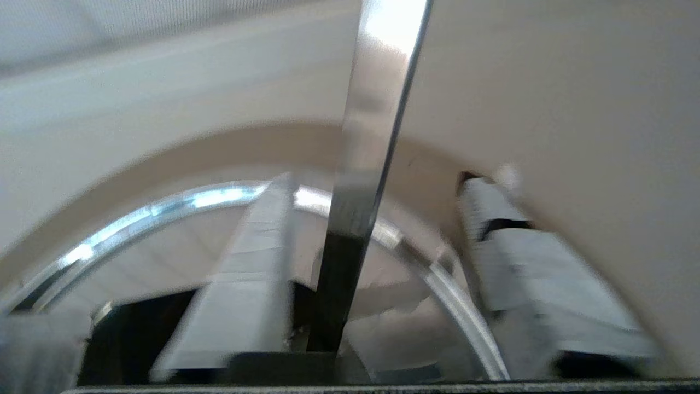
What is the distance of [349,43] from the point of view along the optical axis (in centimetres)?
19.4

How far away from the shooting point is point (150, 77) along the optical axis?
0.212 meters

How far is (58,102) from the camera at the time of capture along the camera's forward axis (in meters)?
0.223

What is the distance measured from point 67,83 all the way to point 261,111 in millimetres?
127

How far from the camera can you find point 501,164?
147 mm

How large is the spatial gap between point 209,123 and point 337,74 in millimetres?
80

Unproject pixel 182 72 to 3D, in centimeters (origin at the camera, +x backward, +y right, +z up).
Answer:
(-20.9, -10.1, 7.5)

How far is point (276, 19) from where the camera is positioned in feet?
0.620

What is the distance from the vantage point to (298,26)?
189 mm

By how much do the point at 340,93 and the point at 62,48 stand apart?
0.176 metres

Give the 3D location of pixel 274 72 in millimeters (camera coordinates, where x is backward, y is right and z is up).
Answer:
(-204, -45, 73)

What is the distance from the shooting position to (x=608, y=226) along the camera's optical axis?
125mm

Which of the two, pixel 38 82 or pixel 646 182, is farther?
pixel 38 82

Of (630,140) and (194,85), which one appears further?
(194,85)

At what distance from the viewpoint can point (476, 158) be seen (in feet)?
0.495

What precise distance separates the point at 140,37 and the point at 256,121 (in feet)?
0.299
